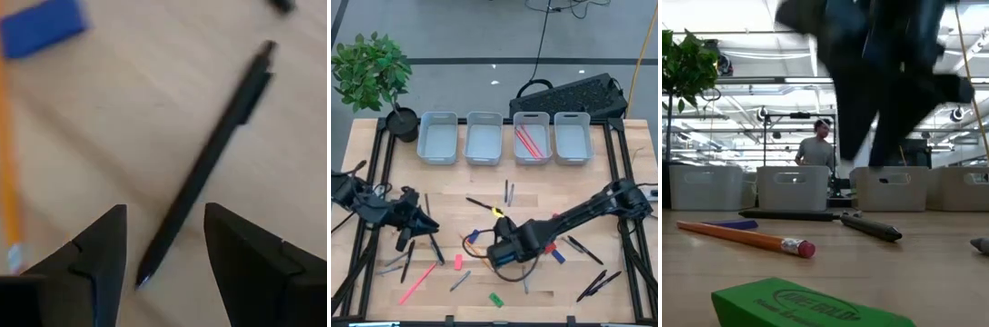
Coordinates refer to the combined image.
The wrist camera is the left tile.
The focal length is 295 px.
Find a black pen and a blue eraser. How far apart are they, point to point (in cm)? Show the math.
Black pen: pixel (208, 163), depth ≈ 15.7 cm
Blue eraser: pixel (41, 25), depth ≈ 16.2 cm
Gap across the image ≈ 11.9 cm
Depth gap = 16.2 − 15.7 = 0.5 cm
Distance = √(gap across the image² + depth gap²) = √(11.9² + 0.5²) = 11.9 cm
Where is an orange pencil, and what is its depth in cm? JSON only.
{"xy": [0, 127], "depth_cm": 16.8}
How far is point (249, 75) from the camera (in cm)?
15.5
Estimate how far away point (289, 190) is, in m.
0.158
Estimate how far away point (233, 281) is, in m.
0.081
